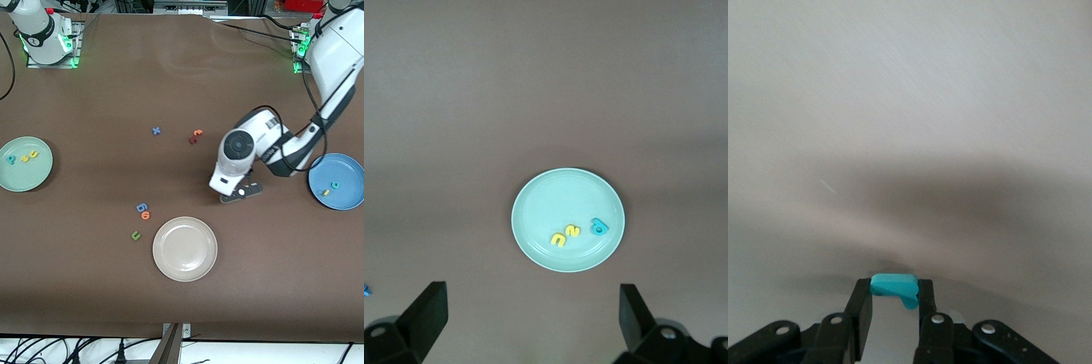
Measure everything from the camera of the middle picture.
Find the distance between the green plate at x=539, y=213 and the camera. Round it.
53 centimeters
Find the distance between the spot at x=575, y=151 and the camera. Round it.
50 centimeters
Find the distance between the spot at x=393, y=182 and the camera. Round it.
55 centimeters
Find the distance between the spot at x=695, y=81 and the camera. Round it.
45 centimeters
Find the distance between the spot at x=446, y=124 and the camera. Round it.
51 centimeters
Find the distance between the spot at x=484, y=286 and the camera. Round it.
59 centimeters
